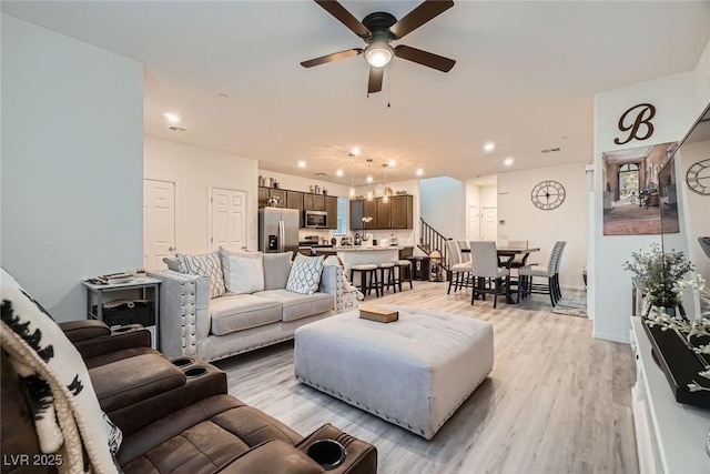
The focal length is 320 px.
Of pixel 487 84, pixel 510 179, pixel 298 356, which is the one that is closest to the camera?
pixel 298 356

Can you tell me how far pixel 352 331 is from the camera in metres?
2.25

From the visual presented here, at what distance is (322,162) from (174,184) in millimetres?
2743

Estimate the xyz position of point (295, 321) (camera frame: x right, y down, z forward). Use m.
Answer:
(-0.61, 0.86, 3.26)

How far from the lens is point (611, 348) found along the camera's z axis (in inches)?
127

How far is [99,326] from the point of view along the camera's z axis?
1.83m

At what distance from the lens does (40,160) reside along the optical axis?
2.42 meters

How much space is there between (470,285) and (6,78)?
282 inches

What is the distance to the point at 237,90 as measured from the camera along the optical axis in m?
3.40

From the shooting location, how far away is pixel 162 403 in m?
1.21

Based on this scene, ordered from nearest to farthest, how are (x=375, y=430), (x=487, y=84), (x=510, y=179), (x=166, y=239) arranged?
(x=375, y=430)
(x=487, y=84)
(x=166, y=239)
(x=510, y=179)

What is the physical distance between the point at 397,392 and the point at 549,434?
914mm

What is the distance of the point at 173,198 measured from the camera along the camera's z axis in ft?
17.4

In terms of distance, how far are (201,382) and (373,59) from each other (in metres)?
2.25

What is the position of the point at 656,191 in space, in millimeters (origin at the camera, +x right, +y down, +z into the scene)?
(2883, -435, 3055)

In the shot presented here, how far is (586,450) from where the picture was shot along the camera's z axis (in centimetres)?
172

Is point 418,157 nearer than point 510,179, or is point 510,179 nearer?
point 418,157

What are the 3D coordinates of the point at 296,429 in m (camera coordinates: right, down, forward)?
(-0.35, 1.14, 1.90)

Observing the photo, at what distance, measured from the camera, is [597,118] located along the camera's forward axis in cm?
348

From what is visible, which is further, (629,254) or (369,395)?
(629,254)

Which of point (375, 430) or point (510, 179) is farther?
point (510, 179)

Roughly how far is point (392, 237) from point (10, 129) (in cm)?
753

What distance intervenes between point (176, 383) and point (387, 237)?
798cm
